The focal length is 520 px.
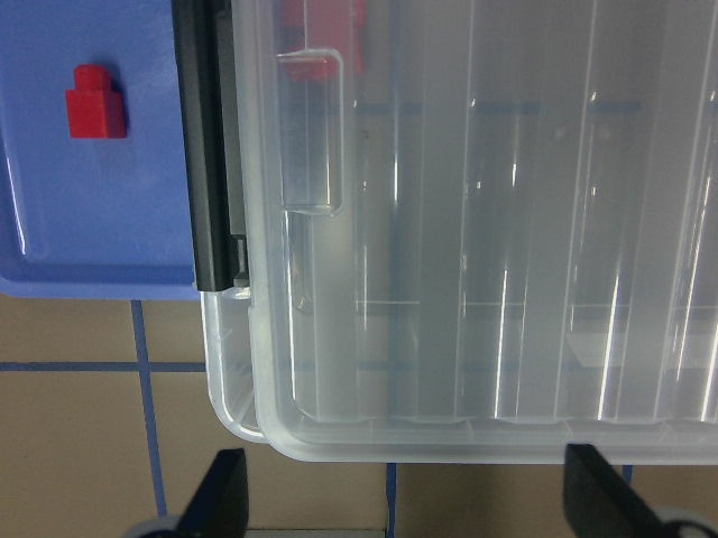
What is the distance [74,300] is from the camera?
0.49m

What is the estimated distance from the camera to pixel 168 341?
0.50m

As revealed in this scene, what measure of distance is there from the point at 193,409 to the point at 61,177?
247 millimetres

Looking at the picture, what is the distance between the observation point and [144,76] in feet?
1.42

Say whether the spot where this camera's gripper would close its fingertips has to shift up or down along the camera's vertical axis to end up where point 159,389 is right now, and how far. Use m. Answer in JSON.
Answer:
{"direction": "down", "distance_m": 0.059}

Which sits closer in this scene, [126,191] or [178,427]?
[126,191]

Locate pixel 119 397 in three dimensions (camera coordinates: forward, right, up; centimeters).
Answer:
(51.4, -23.9, -12.5)

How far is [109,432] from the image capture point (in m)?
0.52

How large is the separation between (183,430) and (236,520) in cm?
42.7

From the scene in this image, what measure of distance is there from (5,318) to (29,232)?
9.3cm

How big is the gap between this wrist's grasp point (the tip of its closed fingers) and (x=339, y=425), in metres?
0.17

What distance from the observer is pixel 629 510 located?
0.11m

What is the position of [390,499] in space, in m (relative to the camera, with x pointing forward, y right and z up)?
(0.539, 0.030, -0.237)

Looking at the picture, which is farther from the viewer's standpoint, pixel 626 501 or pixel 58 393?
pixel 58 393

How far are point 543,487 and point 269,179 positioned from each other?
43.8cm

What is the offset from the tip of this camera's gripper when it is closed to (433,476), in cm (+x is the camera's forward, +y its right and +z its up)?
(37.2, 6.1, -15.3)

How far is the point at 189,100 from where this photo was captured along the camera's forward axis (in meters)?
0.27

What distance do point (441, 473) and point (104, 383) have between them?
1.140 ft

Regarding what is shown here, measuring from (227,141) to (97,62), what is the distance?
0.24 metres

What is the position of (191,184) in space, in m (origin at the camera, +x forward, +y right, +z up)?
(0.281, -0.092, 0.047)

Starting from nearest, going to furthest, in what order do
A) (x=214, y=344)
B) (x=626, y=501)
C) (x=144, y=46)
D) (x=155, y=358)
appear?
(x=626, y=501) < (x=214, y=344) < (x=144, y=46) < (x=155, y=358)

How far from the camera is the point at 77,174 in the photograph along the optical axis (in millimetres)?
454

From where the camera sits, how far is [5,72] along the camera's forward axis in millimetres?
433

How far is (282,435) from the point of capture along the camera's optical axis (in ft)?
1.02

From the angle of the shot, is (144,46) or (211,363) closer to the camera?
(211,363)

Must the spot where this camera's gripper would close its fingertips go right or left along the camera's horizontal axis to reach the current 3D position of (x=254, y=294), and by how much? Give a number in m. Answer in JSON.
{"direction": "left", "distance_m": 0.073}

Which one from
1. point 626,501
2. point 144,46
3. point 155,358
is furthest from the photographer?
point 155,358
